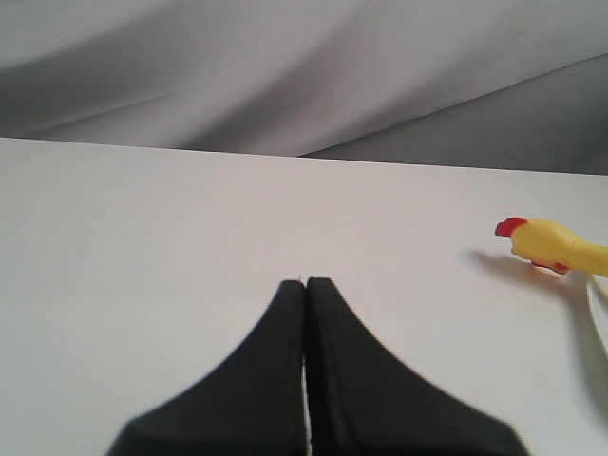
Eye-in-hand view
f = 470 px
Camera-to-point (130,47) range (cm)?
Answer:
68cm.
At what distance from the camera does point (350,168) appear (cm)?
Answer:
62cm.
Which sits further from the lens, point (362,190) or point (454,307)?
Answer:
Point (362,190).
